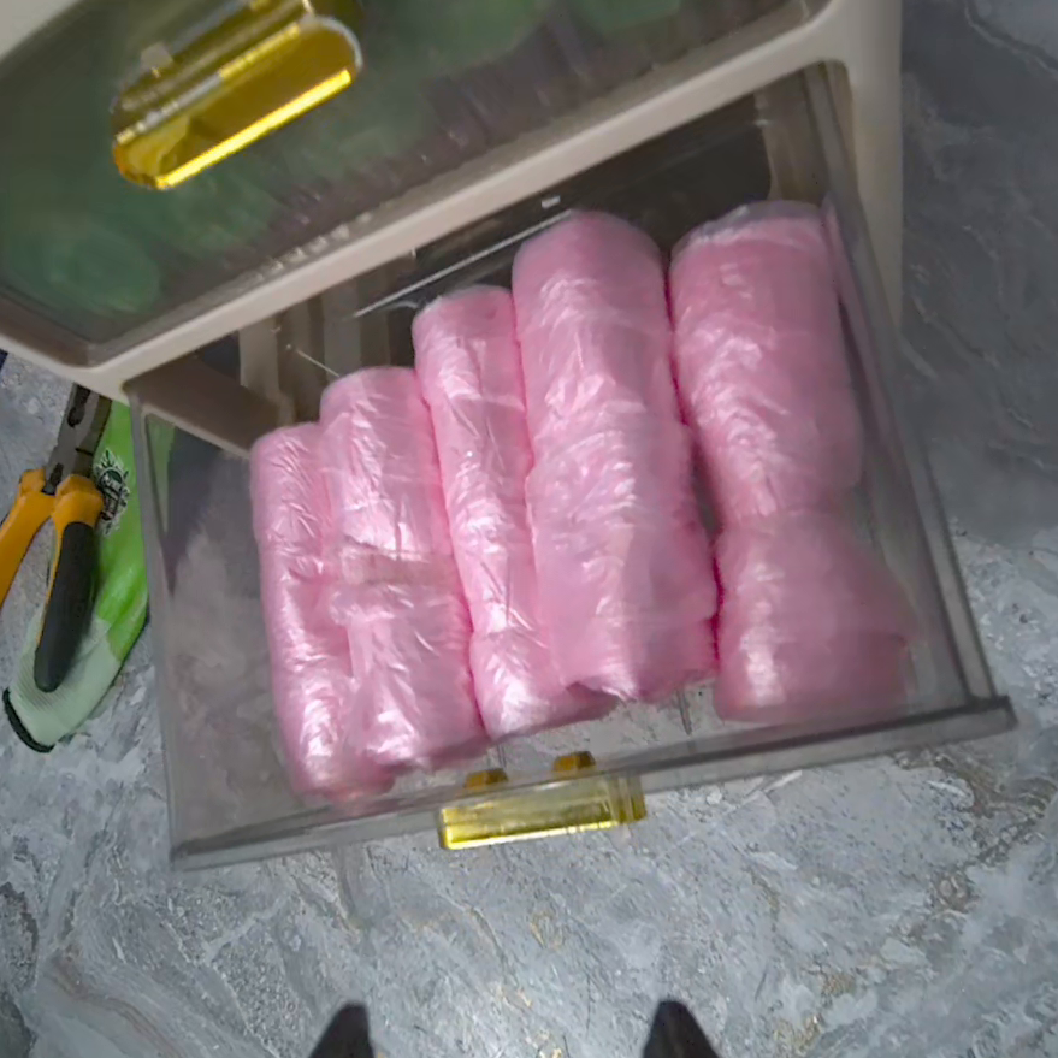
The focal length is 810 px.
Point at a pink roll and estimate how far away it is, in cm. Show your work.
Pixel: (467, 332)
Edge pixels: (447, 296), (545, 727)
Apparent size = √((545 - 447)² + (727 - 296)²) = 442 px
Actual size ≈ 10.1 cm
Distance from the camera = focal length × actual size / apparent size = 810 × 10.1 / 442 = 18.5 cm
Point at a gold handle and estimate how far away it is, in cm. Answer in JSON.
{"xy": [275, 57], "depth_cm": 12.2}
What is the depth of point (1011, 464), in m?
0.259
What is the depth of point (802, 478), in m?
0.161
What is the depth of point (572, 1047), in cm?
28.7
